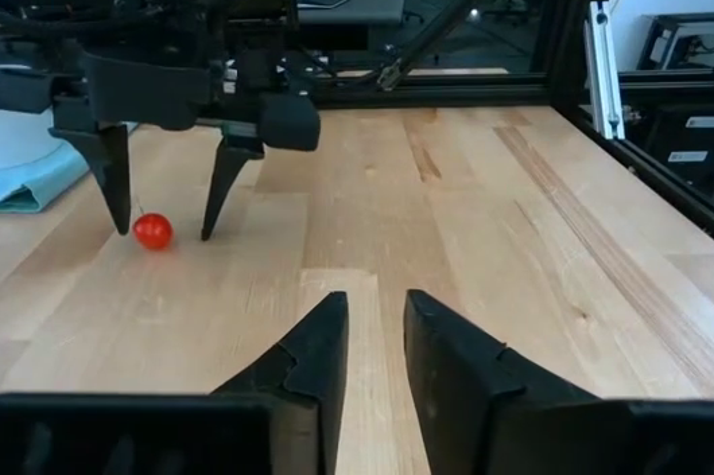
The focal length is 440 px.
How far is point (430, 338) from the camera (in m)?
0.081
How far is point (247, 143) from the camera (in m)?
0.270
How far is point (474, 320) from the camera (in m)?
0.235
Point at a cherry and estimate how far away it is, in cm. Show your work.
Location: (152, 232)
Edge pixels: (134, 232), (173, 232)
Size in the image = 173 − 134 = 39 px
Actual size ≈ 2.5 cm
Distance = focal length × actual size / size in the image = 440 × 2.5 / 39 = 28.2 cm
